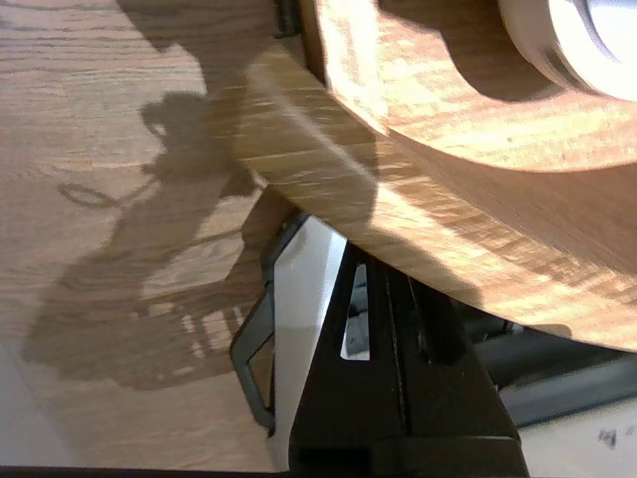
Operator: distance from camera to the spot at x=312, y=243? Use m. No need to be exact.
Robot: 0.46 m
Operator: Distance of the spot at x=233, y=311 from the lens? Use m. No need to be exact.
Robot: 0.82 m
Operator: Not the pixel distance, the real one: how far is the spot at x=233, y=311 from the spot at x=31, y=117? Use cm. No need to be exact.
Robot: 44 cm
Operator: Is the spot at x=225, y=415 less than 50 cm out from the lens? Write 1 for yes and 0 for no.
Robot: 0
